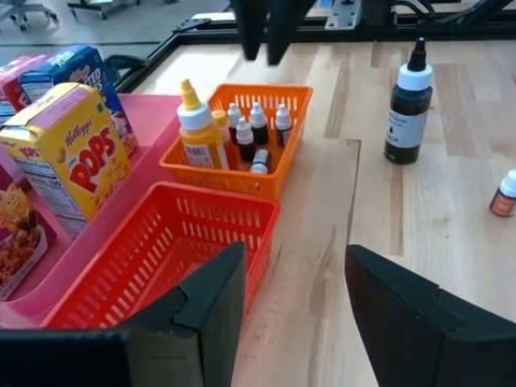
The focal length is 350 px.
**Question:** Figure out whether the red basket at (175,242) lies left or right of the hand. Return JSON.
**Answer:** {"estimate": "left"}

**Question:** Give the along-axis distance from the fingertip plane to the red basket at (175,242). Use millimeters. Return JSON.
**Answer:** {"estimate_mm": 182}

